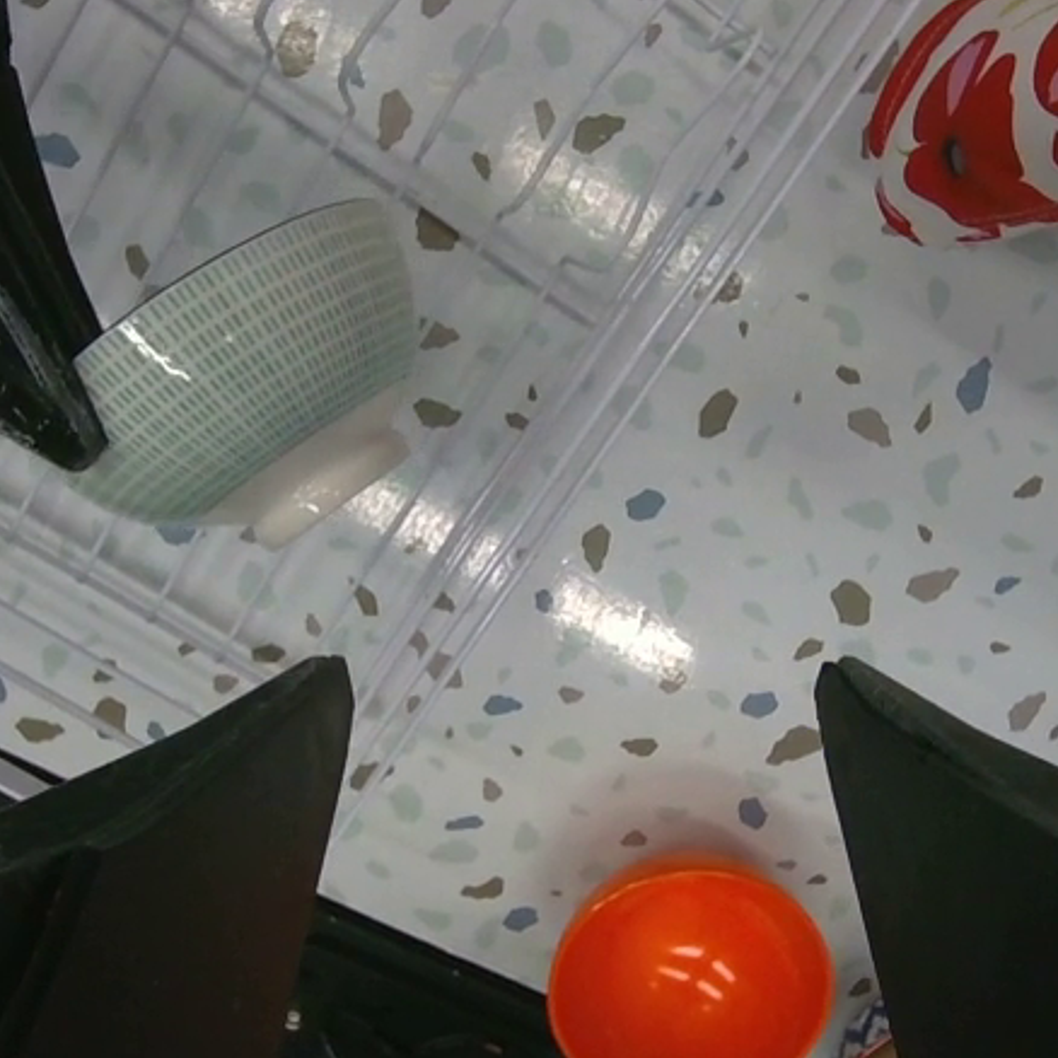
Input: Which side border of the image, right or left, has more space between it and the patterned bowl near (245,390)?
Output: Right.
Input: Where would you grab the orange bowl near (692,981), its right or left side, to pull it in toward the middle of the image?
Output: Left.
